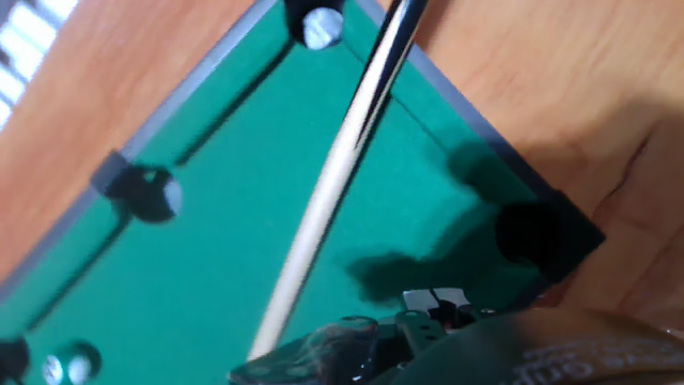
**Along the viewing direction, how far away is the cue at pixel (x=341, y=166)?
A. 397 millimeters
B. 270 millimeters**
B

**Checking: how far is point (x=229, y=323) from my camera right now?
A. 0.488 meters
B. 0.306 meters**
B

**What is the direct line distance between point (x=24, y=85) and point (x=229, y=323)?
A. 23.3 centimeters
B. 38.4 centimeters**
A

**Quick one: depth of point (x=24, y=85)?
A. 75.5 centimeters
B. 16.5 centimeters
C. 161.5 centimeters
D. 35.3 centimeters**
D

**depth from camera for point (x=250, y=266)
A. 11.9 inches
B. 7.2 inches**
A

